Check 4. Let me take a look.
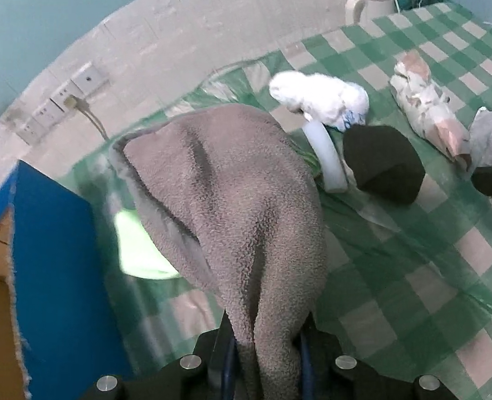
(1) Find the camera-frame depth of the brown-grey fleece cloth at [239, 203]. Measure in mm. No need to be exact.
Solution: 113 mm
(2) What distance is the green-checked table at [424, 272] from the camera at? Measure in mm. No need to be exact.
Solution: 172 mm
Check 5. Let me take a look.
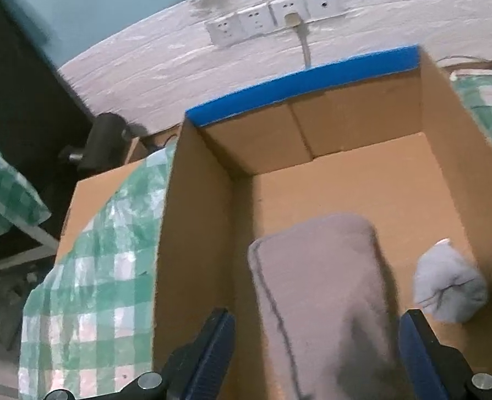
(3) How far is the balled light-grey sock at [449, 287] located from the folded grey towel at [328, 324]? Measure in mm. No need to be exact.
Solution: 90 mm
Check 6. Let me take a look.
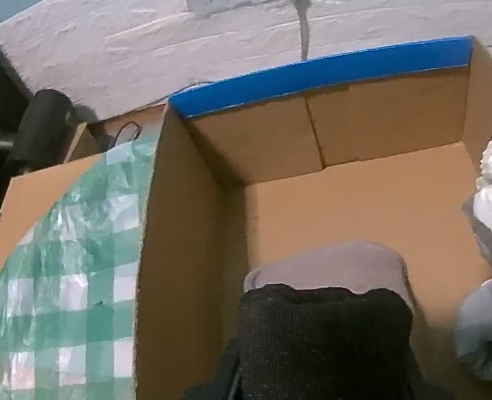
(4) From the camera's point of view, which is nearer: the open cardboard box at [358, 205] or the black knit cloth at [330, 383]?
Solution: The black knit cloth
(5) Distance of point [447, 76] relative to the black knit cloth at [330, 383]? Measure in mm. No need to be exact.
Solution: 261 mm
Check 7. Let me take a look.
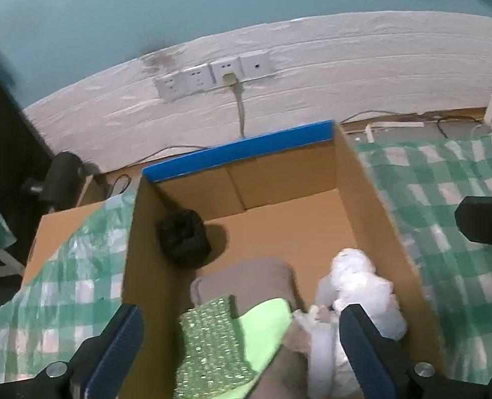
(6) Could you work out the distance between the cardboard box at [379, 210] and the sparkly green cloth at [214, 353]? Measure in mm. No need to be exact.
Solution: 185 mm
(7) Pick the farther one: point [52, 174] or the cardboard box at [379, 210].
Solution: Point [52, 174]
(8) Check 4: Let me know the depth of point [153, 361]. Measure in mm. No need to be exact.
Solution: 186 mm
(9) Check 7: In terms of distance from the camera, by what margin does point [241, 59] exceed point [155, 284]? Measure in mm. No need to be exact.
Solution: 507 mm
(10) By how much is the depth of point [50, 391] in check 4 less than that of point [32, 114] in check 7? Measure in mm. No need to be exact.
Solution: 740 mm
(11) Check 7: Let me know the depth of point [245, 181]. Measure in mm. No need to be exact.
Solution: 365 mm
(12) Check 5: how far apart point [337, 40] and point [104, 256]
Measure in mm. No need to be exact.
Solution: 747 mm
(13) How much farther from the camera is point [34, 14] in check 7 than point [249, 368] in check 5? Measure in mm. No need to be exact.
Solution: 327 mm
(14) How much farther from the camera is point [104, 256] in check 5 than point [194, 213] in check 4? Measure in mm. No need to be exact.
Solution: 287 mm
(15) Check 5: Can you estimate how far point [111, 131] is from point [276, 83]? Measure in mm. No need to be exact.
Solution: 808 mm
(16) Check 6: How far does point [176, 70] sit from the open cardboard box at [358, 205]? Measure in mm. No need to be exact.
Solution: 745 mm
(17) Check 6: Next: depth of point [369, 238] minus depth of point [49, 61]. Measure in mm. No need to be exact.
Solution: -613 mm
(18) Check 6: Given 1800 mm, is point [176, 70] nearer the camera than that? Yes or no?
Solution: Yes
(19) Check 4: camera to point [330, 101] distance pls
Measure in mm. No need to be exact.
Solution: 220 mm
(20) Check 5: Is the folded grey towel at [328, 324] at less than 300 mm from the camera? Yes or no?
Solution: Yes
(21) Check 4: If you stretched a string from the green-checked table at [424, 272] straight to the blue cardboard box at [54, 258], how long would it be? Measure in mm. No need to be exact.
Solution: 299 mm
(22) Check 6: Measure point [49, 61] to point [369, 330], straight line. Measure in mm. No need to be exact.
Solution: 1047 mm
